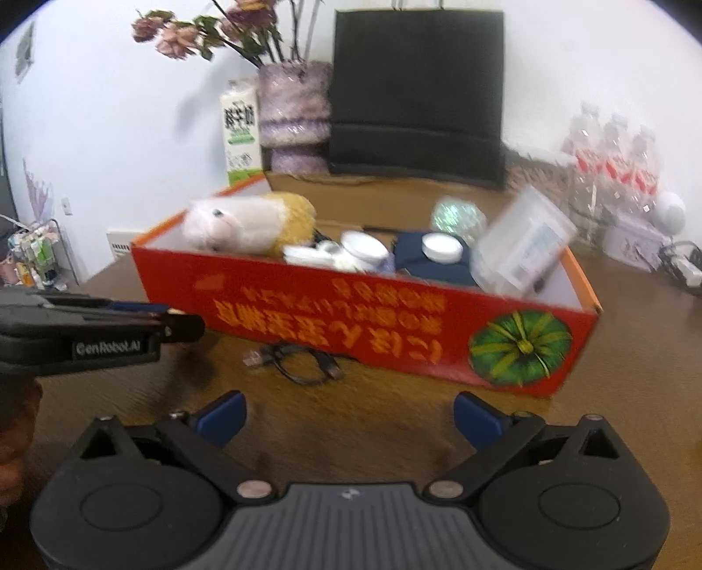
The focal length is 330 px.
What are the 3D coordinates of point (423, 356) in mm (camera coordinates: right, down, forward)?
(42, 23, 188)

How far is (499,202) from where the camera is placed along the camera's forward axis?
1.051 feet

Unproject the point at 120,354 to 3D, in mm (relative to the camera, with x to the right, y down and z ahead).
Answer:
(-98, 16, 113)

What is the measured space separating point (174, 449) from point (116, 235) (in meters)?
1.257

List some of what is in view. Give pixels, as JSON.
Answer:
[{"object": "black USB cable", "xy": [303, 362]}]

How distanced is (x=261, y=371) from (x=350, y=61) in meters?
0.445

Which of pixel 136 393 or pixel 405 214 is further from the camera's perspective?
pixel 405 214

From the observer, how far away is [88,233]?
1029 millimetres

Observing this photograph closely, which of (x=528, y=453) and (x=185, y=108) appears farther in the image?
(x=185, y=108)

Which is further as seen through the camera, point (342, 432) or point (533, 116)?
point (533, 116)

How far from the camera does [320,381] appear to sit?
0.198 m

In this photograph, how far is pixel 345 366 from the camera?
210 mm

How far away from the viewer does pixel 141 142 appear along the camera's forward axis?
69.4 centimetres

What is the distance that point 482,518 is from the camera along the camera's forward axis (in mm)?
46

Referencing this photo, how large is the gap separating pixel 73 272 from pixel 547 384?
193.5cm

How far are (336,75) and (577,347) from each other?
470 millimetres

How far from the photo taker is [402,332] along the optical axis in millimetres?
182

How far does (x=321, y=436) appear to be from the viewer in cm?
16.8
